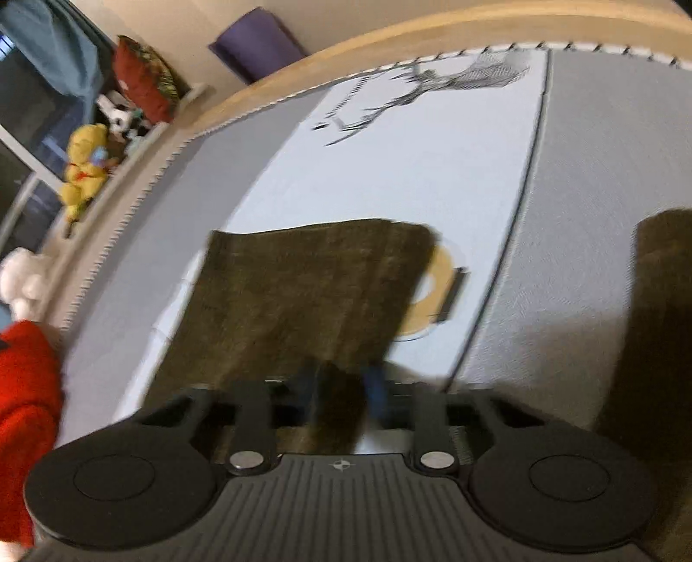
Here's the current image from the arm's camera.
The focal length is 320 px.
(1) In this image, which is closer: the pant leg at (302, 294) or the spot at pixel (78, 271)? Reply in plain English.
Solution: Of the pant leg at (302, 294) and the spot at pixel (78, 271), nearest the camera position is the pant leg at (302, 294).
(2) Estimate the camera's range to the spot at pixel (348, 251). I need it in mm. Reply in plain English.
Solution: Seen from the camera, the spot at pixel (348, 251) lies at a depth of 185 mm.
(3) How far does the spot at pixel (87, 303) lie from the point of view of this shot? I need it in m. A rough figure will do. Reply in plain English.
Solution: From the viewpoint of this photo, the spot at pixel (87, 303) is 0.70 m away.
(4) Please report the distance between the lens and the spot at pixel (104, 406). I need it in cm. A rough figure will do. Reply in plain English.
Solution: From where the picture was taken, the spot at pixel (104, 406) is about 35 cm away.
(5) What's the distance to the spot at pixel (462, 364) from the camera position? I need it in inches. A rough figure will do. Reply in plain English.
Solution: In camera coordinates, the spot at pixel (462, 364) has a depth of 6 in.
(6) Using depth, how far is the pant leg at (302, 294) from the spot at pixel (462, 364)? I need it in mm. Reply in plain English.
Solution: A straight line from the pant leg at (302, 294) to the spot at pixel (462, 364) would be 98 mm long.
